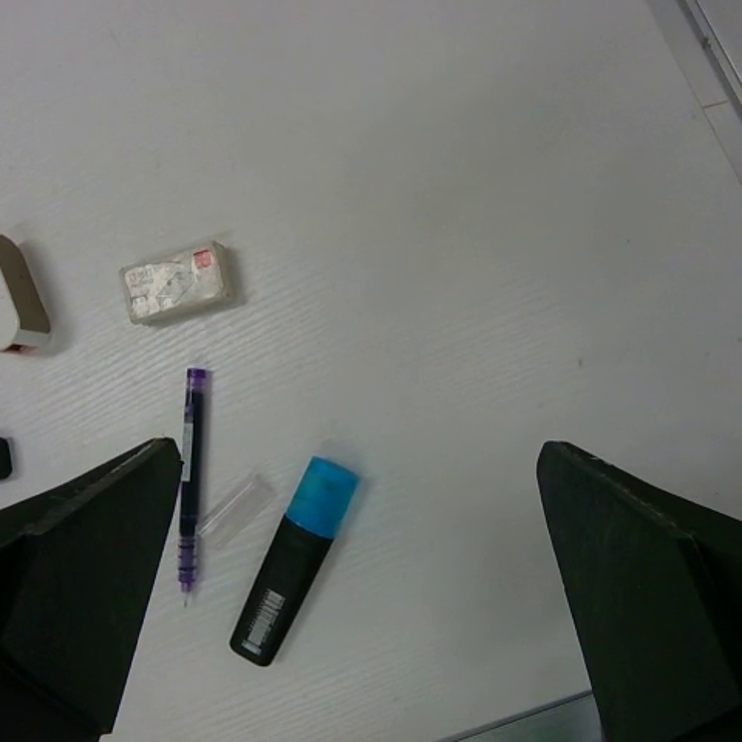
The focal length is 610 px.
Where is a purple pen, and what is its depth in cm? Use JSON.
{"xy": [197, 379], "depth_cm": 31.6}
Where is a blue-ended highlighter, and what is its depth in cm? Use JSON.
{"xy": [306, 532], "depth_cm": 29.0}
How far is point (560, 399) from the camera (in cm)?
29.0
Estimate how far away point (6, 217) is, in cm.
34.5
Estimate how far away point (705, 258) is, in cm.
28.4
